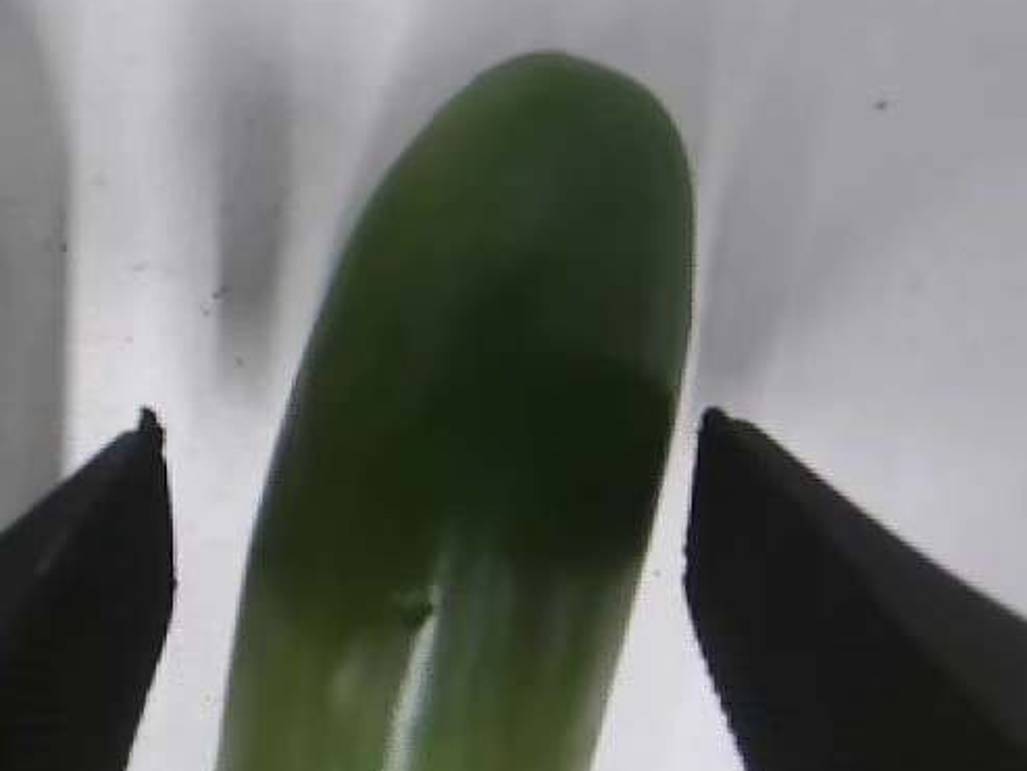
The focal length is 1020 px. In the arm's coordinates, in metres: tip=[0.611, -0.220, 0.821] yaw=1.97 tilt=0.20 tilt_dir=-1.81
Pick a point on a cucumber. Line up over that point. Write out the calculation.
Cucumber: at (465, 486)
Where the gripper would land: (428, 495)
Error right in the image ≈ 0.005 m
Error up in the image ≈ 0.004 m
Image right, in the arm's axes = (cos(yaw), sin(yaw)) = (cos(1.97), sin(1.97)) = (-0.389, 0.921)
Image up, in the arm's axes = (-sin(yaw), cos(yaw)) = (-0.921, -0.389)
Move = error right * image right + error up * image up = 0.005 * (-0.389, 0.921) + 0.004 * (-0.921, -0.389) = (-0.006, 0.003) m
New position = tip + move = (0.611, -0.220) + (-0.006, 0.003) = (0.605, -0.217) m
Length of the move = sqrt((-0.006)^2 + 0.003^2) = 0.007 m
Already lined up (within 0.02 m)? 0.007 < 0.02, so yes
